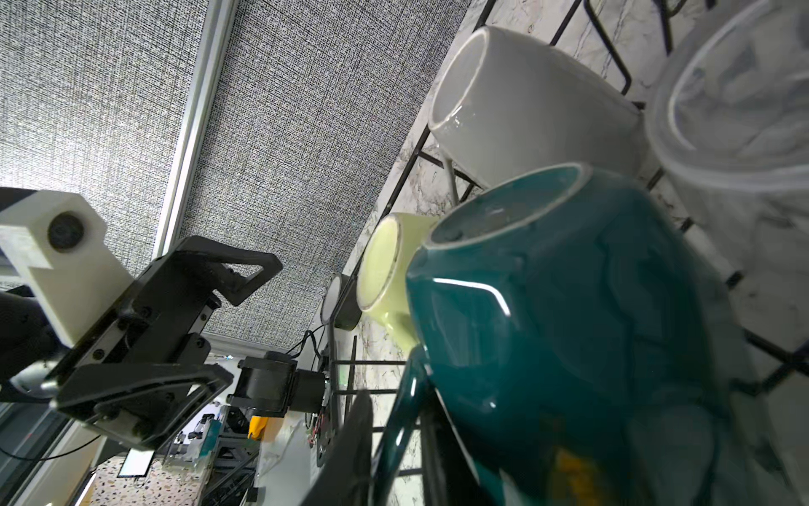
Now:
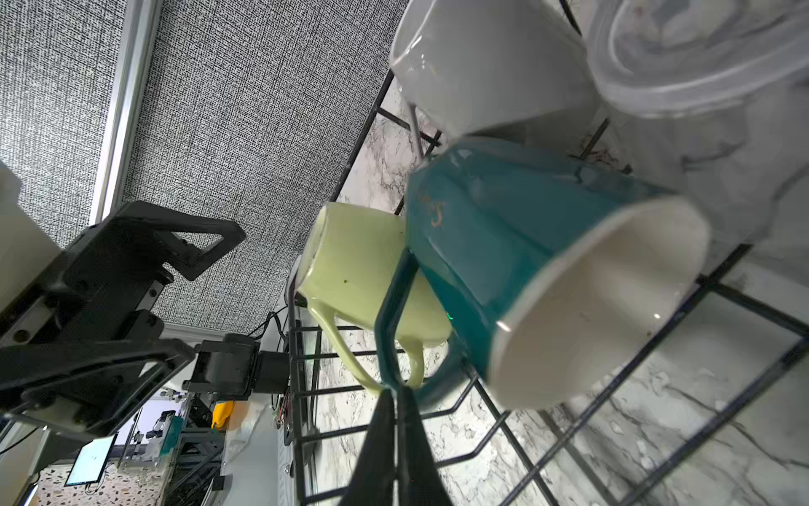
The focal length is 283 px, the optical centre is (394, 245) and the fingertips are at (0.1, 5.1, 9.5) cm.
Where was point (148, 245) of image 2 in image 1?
[201, 274]
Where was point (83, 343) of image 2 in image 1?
[143, 365]
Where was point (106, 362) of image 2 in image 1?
[159, 383]
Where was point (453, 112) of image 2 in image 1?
[485, 168]
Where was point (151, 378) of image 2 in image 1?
[195, 399]
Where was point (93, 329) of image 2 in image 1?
[153, 349]
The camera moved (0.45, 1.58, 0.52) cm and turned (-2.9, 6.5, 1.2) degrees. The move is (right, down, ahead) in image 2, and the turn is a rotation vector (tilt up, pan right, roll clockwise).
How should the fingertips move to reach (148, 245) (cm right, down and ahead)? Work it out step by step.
In image 1: (201, 274)
Lens distortion: small, but non-square pixels can throw off triangulation
Estimated depth ≈ 20.6 cm
Right of the camera = (x − centre x) × depth / focal length = (148 − 394) × 20.6 / 283 = -17.9 cm
Down from the camera = (y − centre y) × depth / focal length = (245 − 245) × 20.6 / 283 = 0.0 cm
From the fingertips = (right, down, depth) − fingertips = (-17.9, 0.0, 20.6) − (0.1, 5.1, 9.5) = (-18.0, -5.1, 11.1) cm
Between the fingers? no
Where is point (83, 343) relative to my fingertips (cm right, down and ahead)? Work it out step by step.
In image 1: (143, 365)
Lens distortion: small, but non-square pixels can throw off triangulation
Estimated depth ≈ 14.6 cm
Right of the camera ≈ -16.0 cm
Down from the camera ≈ 4.7 cm
From the fingertips = (right, down, depth) − fingertips = (-16.0, 4.7, 14.6) − (0.1, 5.1, 9.5) = (-16.1, -0.4, 5.1) cm
Between the fingers? no
